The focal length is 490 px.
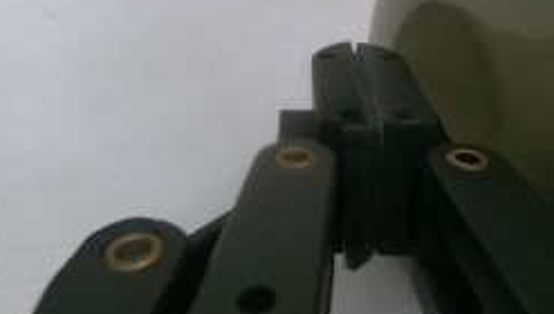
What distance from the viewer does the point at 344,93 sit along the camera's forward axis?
9.8 cm

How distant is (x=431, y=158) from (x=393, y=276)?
2.26 inches

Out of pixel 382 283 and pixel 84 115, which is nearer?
pixel 382 283

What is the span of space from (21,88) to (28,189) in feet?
0.11

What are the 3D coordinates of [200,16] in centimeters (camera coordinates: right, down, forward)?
(-2.5, -4.7, 16.2)

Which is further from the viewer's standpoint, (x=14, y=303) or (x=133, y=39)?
(x=133, y=39)

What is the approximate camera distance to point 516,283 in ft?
0.18

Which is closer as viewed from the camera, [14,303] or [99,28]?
[14,303]

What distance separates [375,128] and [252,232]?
0.111 feet

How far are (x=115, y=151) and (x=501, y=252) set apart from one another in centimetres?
11.1

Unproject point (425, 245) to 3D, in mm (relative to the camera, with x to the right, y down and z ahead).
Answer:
(27, 16, 86)

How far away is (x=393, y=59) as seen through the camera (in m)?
0.11

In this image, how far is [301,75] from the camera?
0.503ft

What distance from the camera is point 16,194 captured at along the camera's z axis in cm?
13.6

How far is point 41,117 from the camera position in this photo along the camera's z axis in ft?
0.48

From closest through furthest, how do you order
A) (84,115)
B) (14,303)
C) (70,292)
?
(70,292), (14,303), (84,115)

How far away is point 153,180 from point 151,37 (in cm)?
5.0

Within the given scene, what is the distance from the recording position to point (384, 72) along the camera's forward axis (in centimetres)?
10.2

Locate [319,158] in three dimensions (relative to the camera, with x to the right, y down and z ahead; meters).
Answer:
(0.007, 0.000, 0.081)

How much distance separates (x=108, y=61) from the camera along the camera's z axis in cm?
15.5

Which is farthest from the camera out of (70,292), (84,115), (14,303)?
(84,115)

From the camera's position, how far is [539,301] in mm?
52

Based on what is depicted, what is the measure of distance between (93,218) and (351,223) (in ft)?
0.24
